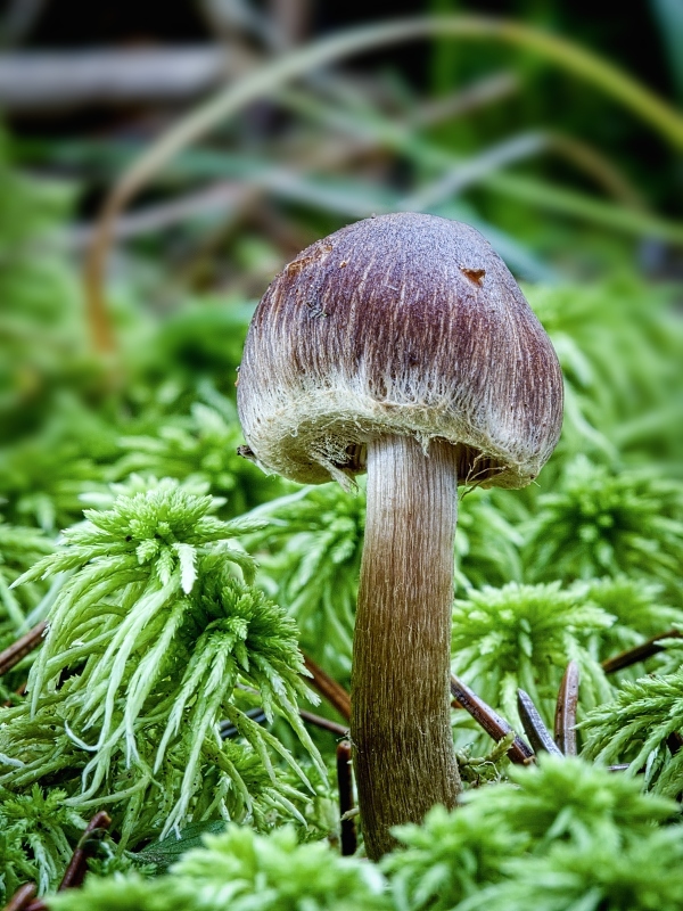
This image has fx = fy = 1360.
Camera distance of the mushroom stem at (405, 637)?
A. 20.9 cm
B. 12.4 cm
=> B
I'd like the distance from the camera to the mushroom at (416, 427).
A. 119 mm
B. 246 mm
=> A
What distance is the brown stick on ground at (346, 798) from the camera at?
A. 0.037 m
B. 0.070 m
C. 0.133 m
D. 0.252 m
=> C
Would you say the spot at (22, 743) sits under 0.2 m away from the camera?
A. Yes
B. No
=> A
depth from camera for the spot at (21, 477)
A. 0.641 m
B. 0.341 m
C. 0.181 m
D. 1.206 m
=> C
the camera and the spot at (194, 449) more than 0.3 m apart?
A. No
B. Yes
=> A
